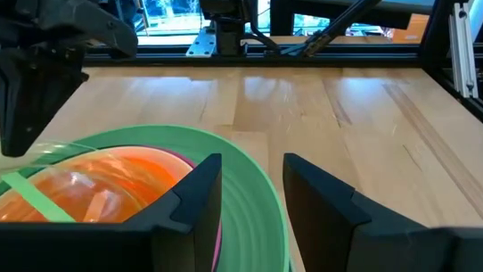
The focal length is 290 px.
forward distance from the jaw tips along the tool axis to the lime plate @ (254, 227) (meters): 0.09
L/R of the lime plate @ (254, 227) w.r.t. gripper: right
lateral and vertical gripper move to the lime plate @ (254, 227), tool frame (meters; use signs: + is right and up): [0.01, -0.11]
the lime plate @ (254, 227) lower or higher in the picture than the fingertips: lower
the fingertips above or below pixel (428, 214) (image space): above
